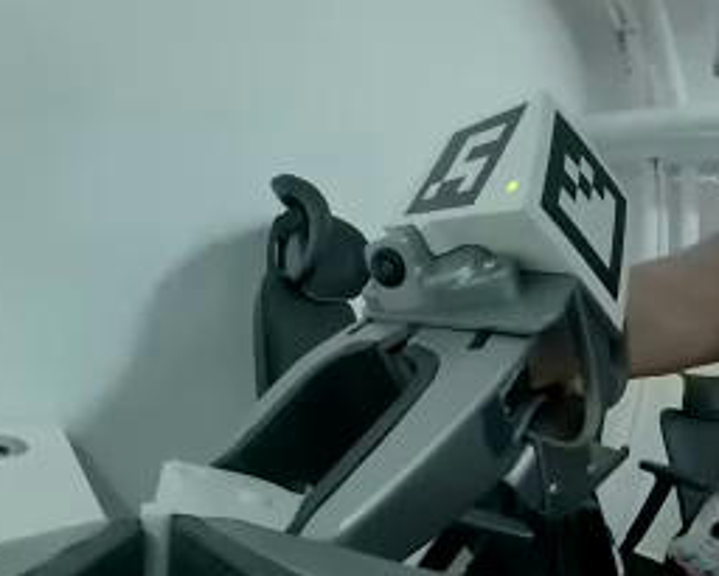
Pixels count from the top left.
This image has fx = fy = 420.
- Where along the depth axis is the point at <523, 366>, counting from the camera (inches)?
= 6.0
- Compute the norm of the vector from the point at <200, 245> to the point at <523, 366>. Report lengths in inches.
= 23.3
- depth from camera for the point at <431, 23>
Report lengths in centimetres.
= 114.9
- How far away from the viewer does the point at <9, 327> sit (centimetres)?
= 42.4
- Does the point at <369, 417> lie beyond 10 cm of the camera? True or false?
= true
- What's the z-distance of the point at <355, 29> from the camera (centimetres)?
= 91.9
